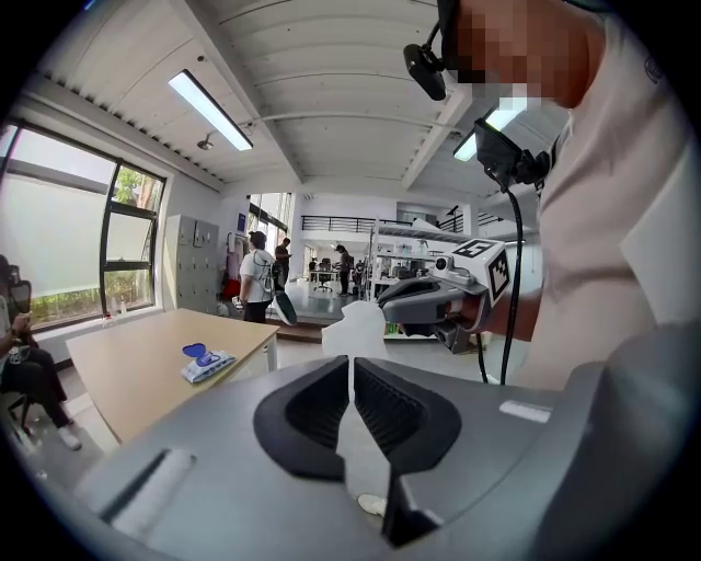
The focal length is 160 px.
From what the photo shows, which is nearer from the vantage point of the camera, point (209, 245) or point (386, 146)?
point (386, 146)

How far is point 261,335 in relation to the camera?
925 mm

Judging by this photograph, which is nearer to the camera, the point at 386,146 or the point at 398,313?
the point at 398,313

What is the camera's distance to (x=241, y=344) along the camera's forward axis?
2.542 feet

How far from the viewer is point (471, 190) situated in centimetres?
271.0

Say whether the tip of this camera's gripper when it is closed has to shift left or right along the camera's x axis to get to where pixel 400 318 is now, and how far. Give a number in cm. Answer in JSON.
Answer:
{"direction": "right", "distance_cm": 4.9}

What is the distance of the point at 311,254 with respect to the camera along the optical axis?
536.1cm

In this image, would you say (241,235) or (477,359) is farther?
(241,235)

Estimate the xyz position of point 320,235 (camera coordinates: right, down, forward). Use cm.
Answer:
(-92.6, -136.0, 511.0)

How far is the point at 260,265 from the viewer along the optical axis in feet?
6.53

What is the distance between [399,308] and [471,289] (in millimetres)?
93

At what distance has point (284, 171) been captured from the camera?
9.334 ft

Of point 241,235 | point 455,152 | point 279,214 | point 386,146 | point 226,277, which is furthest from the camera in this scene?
point 279,214

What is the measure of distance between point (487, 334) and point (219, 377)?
3487 mm

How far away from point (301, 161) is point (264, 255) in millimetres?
1819

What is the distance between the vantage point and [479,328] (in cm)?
17.9

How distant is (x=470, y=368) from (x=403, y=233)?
243.4cm

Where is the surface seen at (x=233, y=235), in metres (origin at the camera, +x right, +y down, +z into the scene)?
(-2.740, -1.013, 3.384)

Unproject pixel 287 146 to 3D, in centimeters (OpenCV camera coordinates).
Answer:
(-93.5, -198.8, 201.6)

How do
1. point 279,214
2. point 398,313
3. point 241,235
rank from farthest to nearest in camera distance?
point 279,214, point 241,235, point 398,313

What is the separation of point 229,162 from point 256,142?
0.90m

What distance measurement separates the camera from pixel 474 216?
9.470 feet

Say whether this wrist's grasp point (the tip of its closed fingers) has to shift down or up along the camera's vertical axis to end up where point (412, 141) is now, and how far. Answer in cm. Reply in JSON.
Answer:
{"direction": "up", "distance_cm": 193.9}

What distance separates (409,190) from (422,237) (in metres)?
0.97

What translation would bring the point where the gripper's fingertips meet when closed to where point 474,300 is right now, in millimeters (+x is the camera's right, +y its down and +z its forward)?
(147, -25, 64)

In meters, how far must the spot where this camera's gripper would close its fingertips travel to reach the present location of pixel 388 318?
0.08

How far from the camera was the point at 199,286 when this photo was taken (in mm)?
2353
